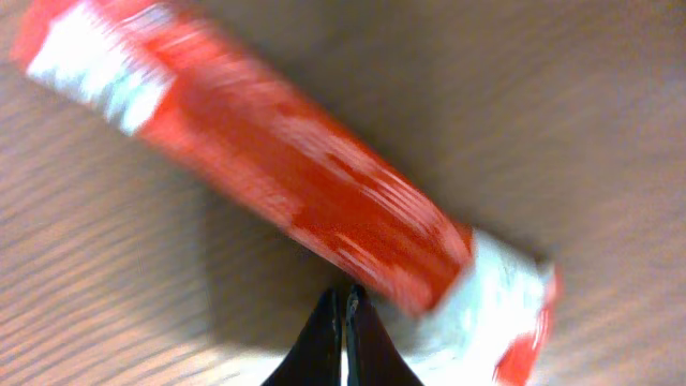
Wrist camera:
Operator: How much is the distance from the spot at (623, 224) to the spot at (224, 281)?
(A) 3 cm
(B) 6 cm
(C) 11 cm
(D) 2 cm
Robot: (C) 11 cm
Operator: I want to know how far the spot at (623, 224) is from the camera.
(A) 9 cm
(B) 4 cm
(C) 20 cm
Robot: (A) 9 cm
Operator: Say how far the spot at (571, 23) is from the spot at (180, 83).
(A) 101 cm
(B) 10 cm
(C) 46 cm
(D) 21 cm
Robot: (B) 10 cm
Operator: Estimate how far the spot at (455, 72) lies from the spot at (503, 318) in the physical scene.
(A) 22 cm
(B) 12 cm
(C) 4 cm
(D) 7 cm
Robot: (D) 7 cm
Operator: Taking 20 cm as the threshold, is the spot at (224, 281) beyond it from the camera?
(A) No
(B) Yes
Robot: (A) No
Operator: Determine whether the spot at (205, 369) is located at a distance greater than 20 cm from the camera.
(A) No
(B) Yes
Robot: (A) No
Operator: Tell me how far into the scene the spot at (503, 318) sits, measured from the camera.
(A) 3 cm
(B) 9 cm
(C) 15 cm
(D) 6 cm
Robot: (B) 9 cm
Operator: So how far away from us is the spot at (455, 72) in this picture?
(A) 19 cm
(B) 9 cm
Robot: (B) 9 cm
